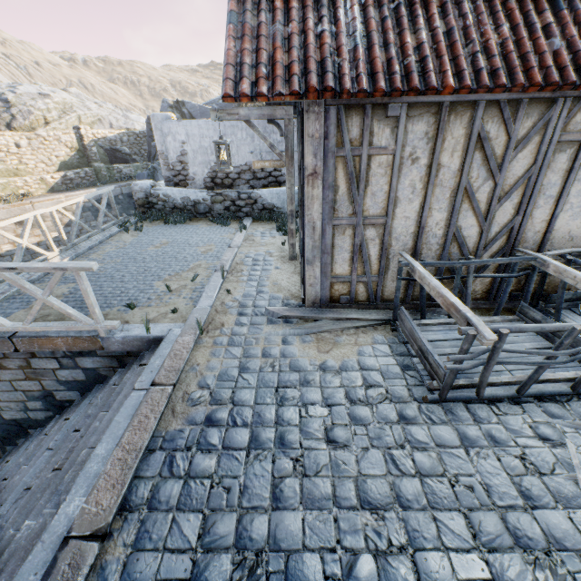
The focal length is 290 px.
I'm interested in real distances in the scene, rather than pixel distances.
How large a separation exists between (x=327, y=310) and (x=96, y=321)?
3.42 meters

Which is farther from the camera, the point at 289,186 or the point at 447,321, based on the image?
the point at 289,186

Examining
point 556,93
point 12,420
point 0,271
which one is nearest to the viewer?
point 556,93

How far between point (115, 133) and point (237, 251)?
731 inches

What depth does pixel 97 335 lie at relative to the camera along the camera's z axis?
433 cm

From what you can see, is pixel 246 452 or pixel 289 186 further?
pixel 289 186

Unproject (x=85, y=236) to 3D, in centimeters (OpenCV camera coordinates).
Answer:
(-568, -150, 806)

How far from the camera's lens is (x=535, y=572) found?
6.31 ft

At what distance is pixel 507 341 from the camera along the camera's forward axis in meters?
3.78

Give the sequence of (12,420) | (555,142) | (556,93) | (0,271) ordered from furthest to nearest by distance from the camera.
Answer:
1. (12,420)
2. (0,271)
3. (555,142)
4. (556,93)

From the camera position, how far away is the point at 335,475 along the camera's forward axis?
8.20ft

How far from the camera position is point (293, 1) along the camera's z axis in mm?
3566

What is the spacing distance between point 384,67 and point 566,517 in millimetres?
4500

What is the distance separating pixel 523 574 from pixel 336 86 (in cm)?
447

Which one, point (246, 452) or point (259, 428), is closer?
point (246, 452)

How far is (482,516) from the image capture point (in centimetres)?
220

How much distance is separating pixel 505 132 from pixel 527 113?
0.91 ft

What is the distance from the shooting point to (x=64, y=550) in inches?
80.7

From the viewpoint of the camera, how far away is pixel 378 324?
4.36m

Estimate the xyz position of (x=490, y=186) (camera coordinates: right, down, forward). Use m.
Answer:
(2.63, -1.36, 3.81)

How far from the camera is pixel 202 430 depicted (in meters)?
2.91

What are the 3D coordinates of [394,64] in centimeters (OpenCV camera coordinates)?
(116, -251, 323)

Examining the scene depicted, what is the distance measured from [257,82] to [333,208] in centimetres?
170
